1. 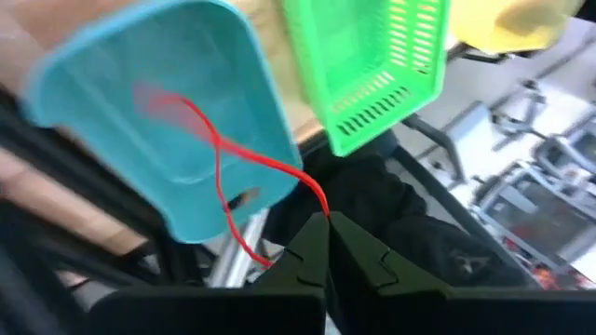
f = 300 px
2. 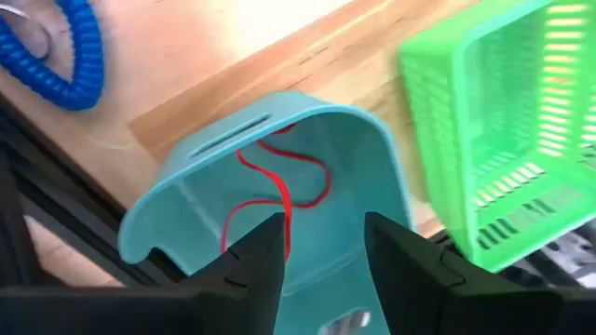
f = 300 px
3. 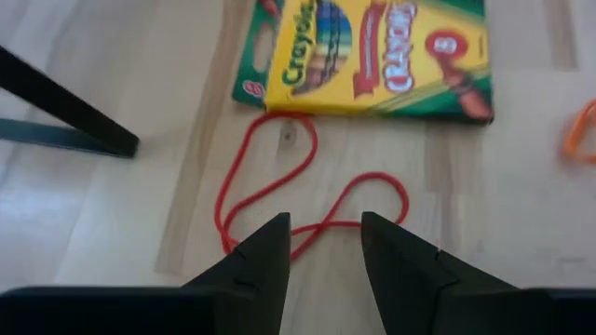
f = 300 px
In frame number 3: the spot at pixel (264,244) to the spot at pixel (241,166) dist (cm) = 7
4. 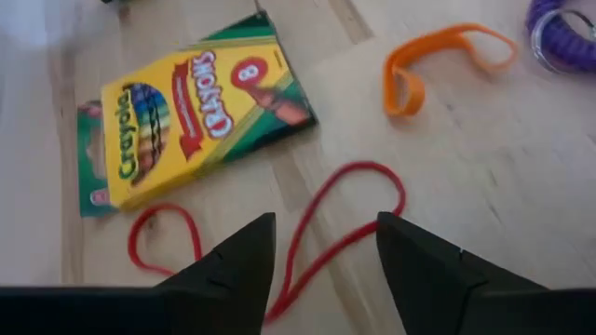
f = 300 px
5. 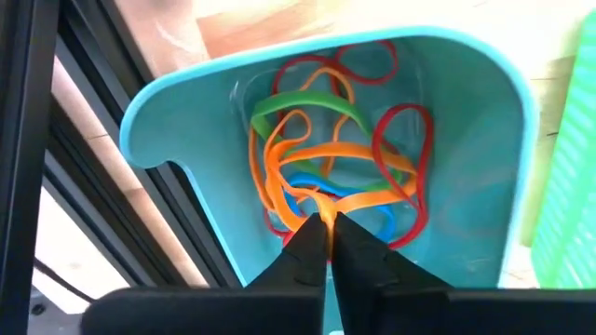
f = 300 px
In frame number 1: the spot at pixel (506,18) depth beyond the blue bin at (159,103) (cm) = 11
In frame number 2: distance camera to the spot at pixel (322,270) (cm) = 22
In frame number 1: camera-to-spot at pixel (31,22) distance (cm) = 15
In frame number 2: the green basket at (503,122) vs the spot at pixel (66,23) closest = spot at pixel (66,23)
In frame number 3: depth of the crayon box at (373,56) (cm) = 14
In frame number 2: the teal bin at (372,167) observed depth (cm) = 14
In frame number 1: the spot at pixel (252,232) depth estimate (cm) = 26
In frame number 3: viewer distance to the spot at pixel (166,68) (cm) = 16
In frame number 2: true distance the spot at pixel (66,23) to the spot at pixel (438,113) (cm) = 16
